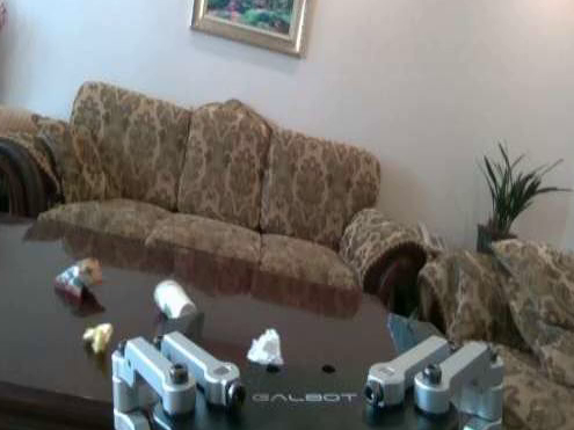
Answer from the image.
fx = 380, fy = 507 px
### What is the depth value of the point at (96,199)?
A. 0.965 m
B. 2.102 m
B

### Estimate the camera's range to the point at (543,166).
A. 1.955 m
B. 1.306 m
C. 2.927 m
C

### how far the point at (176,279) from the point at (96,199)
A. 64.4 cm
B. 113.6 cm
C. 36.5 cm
B

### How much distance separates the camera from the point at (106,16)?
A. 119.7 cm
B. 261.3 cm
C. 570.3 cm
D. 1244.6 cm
B

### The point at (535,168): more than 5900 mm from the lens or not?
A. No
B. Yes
A

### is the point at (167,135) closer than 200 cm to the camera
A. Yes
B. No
B

